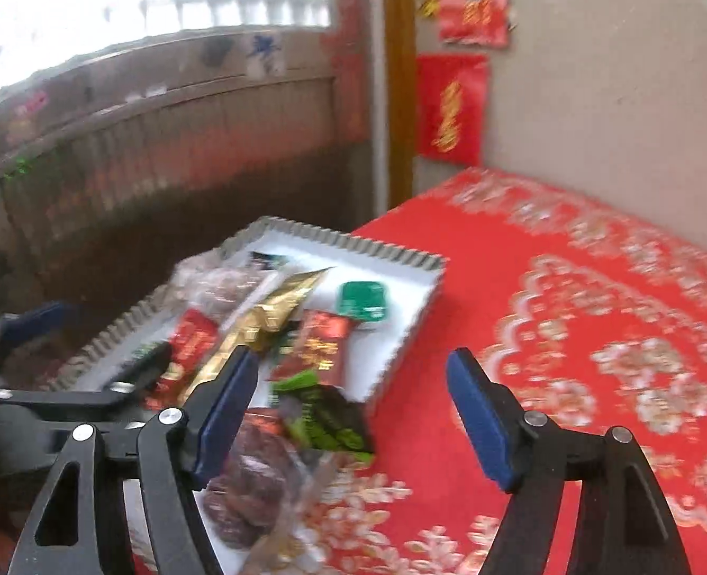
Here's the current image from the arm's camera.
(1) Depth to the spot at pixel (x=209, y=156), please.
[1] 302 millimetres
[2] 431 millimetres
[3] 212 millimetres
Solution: 2
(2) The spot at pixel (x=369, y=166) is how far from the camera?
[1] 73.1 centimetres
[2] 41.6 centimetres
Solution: 1
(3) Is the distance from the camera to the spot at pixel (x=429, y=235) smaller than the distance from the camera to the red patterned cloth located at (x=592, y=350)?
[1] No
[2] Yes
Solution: 1
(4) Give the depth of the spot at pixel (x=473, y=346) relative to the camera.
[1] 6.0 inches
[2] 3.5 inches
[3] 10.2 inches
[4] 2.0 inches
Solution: 3
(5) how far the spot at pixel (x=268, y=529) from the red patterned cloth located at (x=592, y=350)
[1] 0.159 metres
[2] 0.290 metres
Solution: 2
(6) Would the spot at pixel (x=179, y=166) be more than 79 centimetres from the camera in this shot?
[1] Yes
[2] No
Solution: 2
